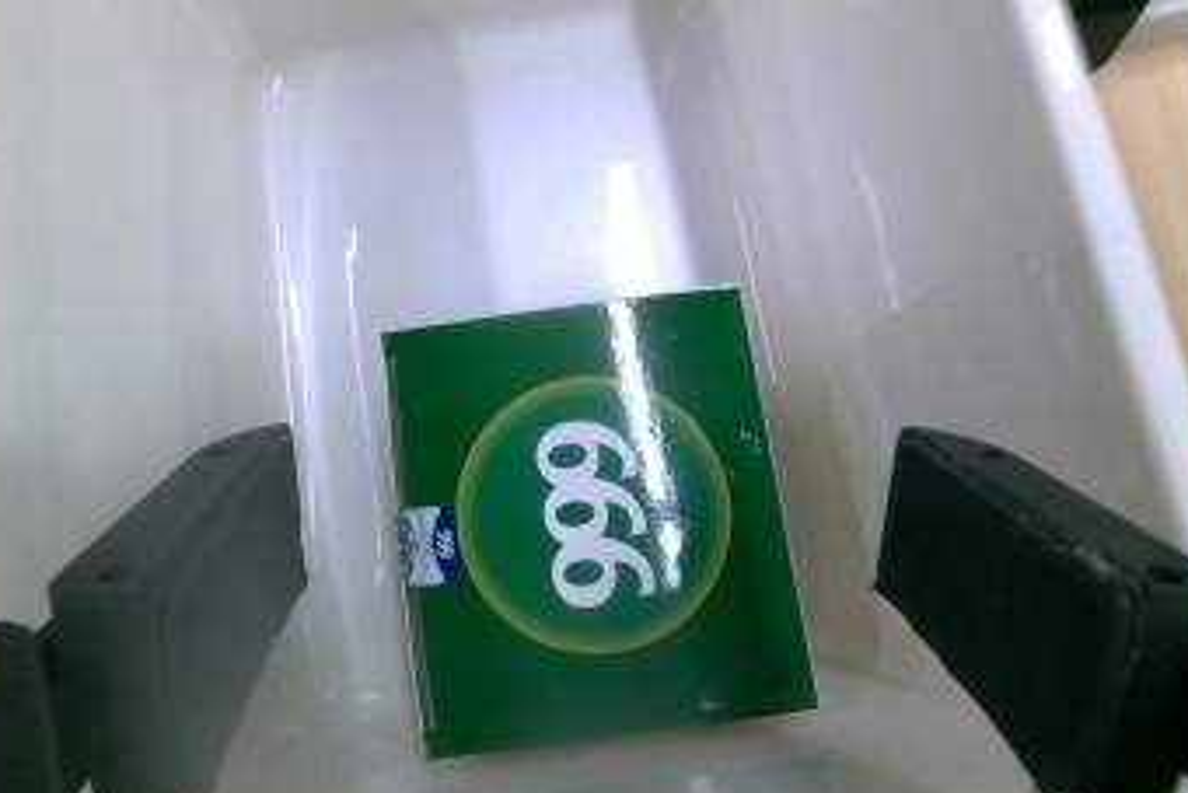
(1) Would you mind estimating how wide the green box near (609, 620) is?
Solution: 2.9 inches
